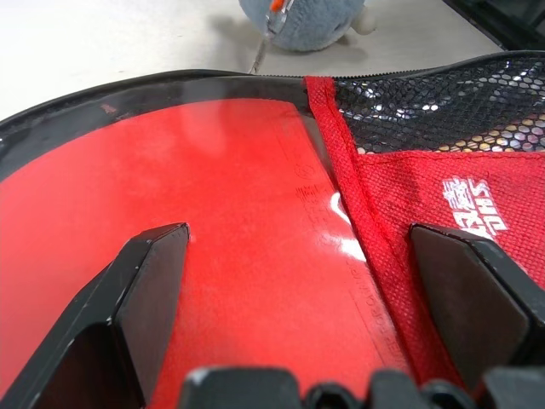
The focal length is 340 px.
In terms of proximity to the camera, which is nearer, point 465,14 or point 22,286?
point 22,286

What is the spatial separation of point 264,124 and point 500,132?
0.302 ft

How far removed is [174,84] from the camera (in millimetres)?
149

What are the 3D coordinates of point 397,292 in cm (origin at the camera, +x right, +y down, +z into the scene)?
(3.6, 2.5, 9.5)

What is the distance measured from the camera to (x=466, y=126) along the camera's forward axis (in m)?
0.13

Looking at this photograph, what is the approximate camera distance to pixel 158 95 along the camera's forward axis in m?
0.14

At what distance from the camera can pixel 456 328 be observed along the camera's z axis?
7.9 cm

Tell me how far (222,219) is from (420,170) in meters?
0.07

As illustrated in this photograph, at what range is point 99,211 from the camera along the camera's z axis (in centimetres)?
11.2

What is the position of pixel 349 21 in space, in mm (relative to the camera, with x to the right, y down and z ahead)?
(43, -103, 183)

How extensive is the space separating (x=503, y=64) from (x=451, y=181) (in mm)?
84

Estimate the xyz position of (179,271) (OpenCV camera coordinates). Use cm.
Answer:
(-2.7, 1.9, 9.7)

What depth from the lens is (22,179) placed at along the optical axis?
4.63 inches

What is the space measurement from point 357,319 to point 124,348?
61mm

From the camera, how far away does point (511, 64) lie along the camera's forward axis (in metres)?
0.15

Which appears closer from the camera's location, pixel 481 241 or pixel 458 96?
pixel 481 241

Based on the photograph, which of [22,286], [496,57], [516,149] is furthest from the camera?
[496,57]

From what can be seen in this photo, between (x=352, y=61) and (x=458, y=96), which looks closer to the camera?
(x=458, y=96)

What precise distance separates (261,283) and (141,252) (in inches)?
1.53

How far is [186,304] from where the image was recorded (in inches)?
3.79

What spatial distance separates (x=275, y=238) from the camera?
10.8 cm

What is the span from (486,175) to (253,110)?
9.2 cm

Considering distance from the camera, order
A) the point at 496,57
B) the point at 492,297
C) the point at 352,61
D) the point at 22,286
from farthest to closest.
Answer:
1. the point at 352,61
2. the point at 496,57
3. the point at 22,286
4. the point at 492,297
